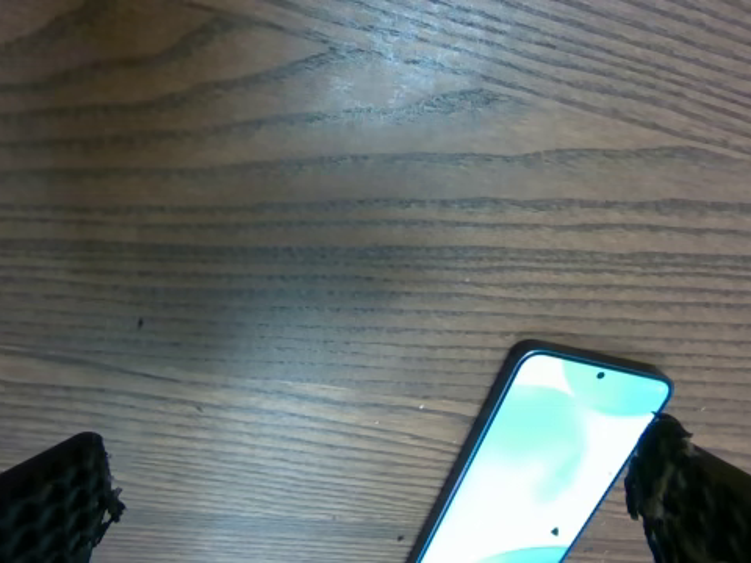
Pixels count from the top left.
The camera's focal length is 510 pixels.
In this picture, the phone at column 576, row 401 is left of the gripper or right? -> Right
Please tell me the depth of the phone as seen from the camera. -> 8.3 in
